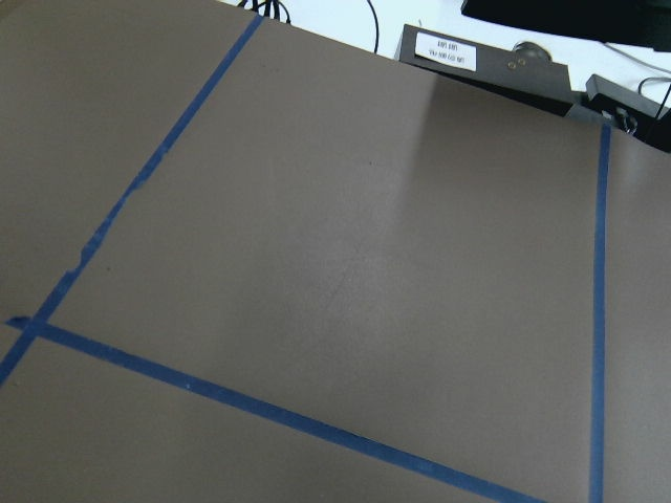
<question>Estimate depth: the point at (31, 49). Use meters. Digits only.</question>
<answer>0.458</answer>
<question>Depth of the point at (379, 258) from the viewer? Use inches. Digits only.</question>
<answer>15.8</answer>
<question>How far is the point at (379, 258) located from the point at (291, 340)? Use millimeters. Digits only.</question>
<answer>102</answer>
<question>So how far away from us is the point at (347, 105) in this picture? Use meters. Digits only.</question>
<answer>0.489</answer>
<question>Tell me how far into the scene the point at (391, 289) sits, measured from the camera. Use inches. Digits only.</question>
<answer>15.3</answer>
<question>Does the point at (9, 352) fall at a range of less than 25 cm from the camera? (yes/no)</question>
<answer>No</answer>
